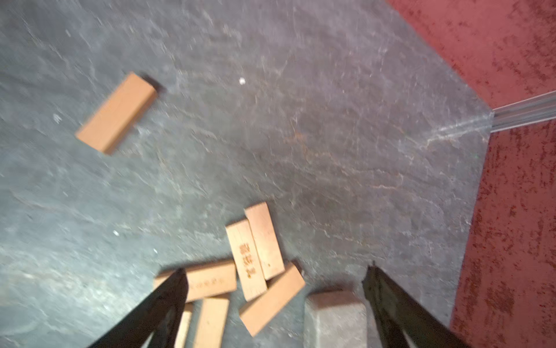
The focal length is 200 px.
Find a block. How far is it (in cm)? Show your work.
Position in the image: (257, 214)
Edges: (255, 244), (276, 237)
Apparent size = √((276 − 255)² + (244 − 237)²) = 22 px
Actual size ≈ 2.4 cm
Distance from the camera = focal length × actual size ÷ apparent size = 200 × 2.4 ÷ 22 = 21.8 cm
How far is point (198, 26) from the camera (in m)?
0.234
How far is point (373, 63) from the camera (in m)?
0.318
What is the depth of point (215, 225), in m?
0.217
